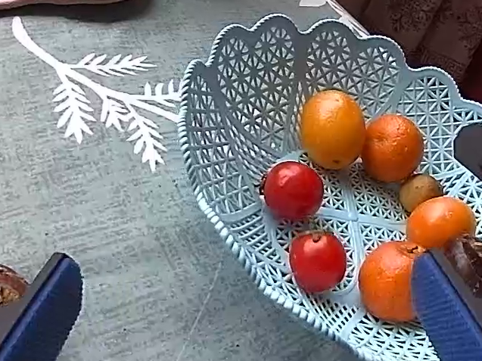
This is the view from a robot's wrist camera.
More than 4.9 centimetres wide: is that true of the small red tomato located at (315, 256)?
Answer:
nope
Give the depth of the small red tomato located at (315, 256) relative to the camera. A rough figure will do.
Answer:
~19 centimetres
